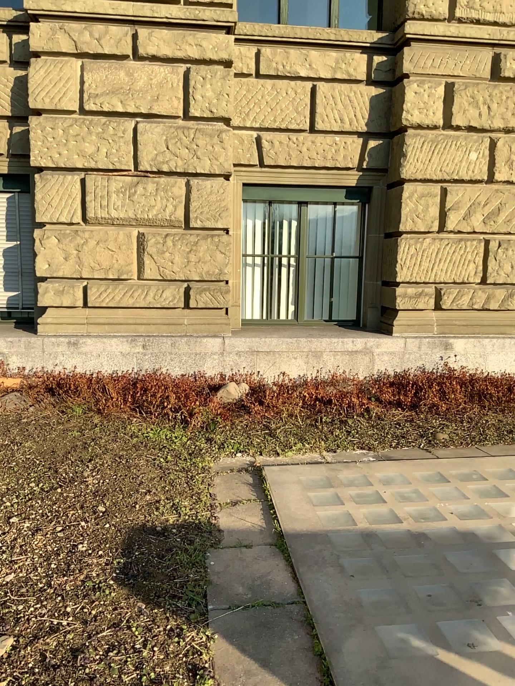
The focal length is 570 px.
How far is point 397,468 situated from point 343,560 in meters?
1.31

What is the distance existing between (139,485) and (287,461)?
1077mm

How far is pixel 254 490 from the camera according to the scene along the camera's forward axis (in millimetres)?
3496

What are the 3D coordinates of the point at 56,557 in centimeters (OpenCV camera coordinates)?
(-92, 102, 260)

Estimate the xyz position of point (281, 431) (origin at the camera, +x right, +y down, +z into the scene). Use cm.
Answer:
(20, 76, 453)

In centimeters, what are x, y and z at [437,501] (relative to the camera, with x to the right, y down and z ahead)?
(103, 95, 325)

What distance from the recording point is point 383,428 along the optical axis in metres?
4.57

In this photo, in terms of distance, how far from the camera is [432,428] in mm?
4547

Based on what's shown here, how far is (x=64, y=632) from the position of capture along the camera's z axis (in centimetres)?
210

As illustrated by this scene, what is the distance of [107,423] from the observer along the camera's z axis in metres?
4.55

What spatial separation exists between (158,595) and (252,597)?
1.28 feet

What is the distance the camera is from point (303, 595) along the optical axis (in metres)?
2.37

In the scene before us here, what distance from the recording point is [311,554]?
2684 mm

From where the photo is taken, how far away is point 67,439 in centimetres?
414

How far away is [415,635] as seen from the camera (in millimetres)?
2107

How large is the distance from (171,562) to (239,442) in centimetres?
178

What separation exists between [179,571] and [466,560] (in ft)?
4.30

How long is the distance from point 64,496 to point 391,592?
1.88 metres
